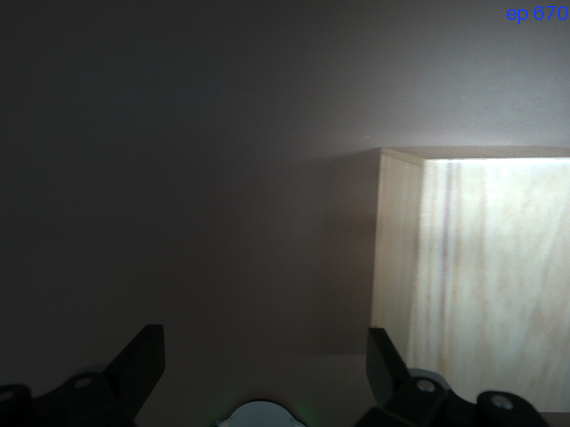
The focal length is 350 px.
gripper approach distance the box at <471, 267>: 0.246 m
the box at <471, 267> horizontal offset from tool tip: right by 0.230 m
